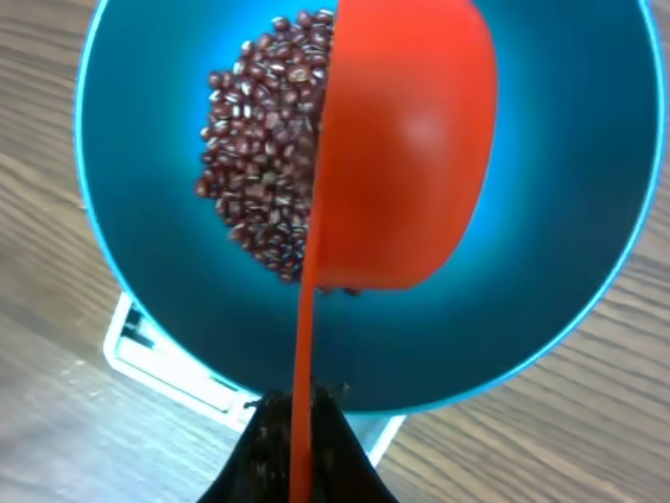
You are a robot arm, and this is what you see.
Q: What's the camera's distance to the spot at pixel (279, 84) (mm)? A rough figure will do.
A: about 171 millimeters
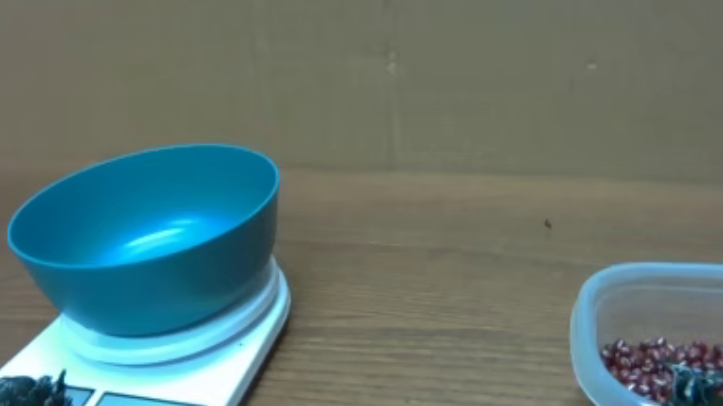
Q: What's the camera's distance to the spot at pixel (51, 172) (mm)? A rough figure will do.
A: about 735 millimeters
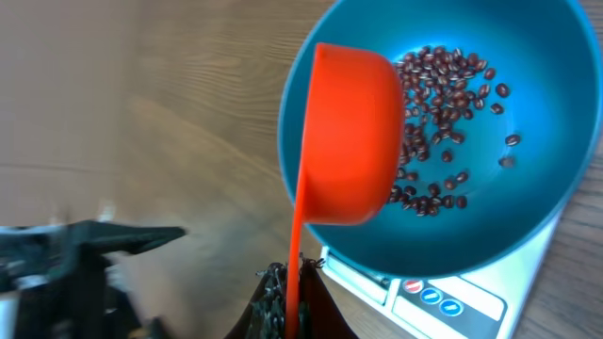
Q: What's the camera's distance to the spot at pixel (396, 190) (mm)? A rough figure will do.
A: about 213 millimeters
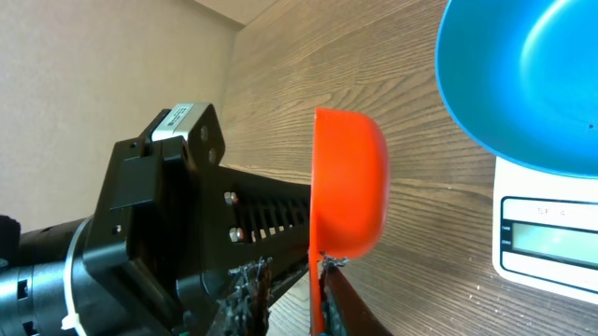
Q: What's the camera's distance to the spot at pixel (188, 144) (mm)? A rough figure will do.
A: about 136 millimeters
